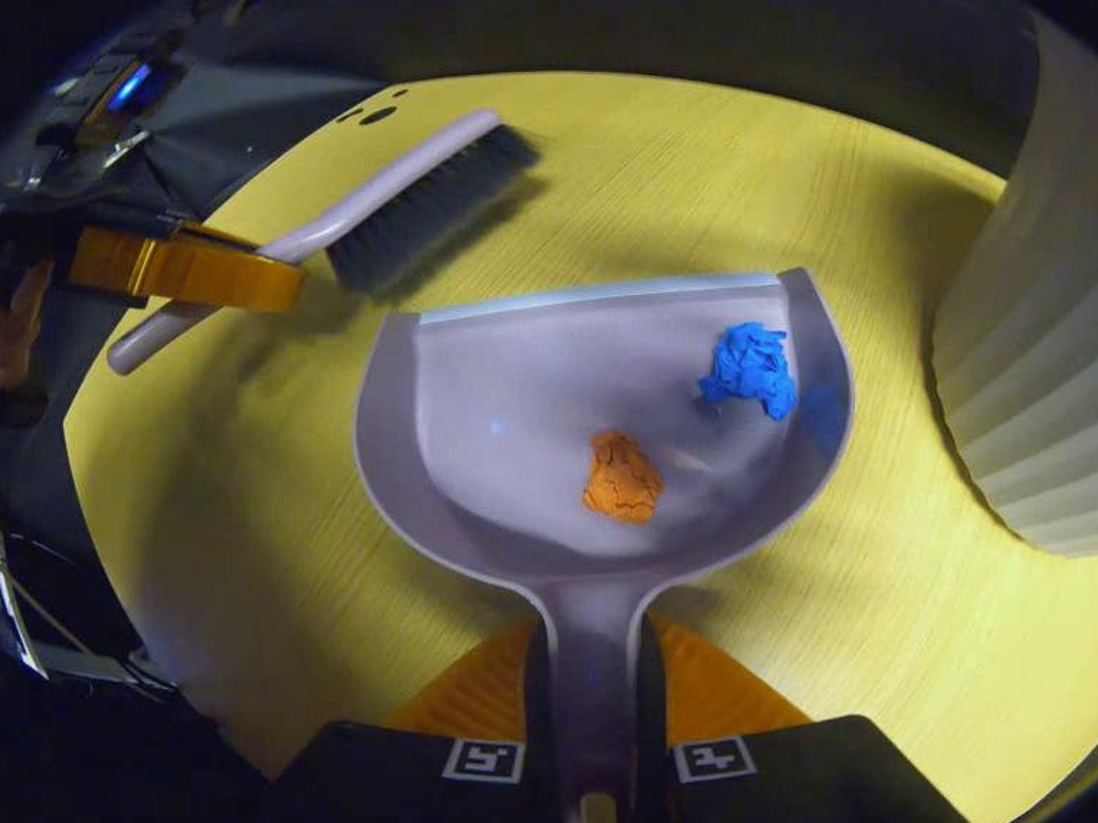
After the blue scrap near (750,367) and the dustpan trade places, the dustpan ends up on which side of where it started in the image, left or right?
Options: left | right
right
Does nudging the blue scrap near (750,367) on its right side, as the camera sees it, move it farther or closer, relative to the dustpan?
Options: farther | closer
closer
